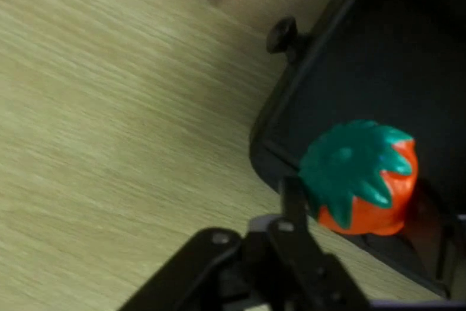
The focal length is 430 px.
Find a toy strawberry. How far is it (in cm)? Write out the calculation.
Position in the image: (363, 176)
Edges: (299, 165), (414, 188)
Span in the image = √((414 - 299)² + (188 - 165)²) = 117 px
Actual span ≈ 4.3 cm
Depth = focal length × actual span / span in the image = 430 × 4.3 / 117 = 15.8 cm
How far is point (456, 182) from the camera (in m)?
0.296
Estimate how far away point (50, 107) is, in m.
0.287
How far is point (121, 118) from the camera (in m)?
0.290
